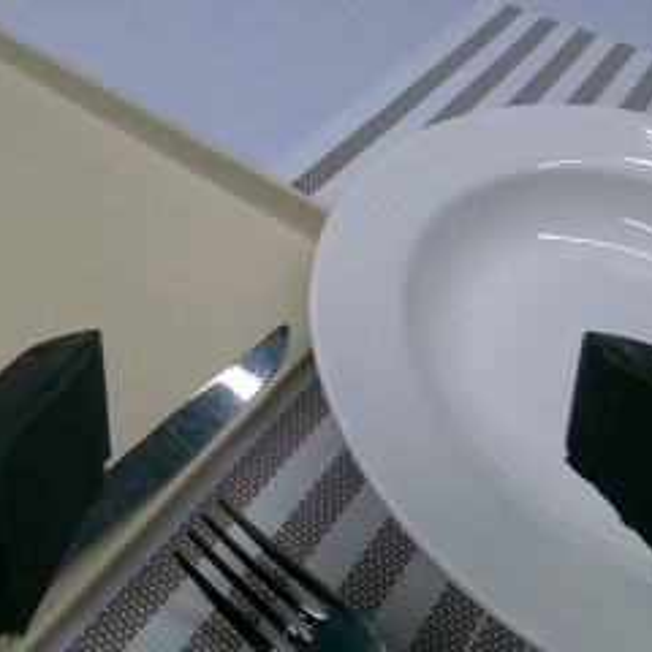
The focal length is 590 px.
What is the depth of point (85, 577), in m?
0.150
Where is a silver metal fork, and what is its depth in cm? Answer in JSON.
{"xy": [278, 596], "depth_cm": 15.5}
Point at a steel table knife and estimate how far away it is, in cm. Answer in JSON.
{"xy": [191, 433], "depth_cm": 17.7}
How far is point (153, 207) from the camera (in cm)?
24.2
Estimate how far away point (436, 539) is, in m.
0.135
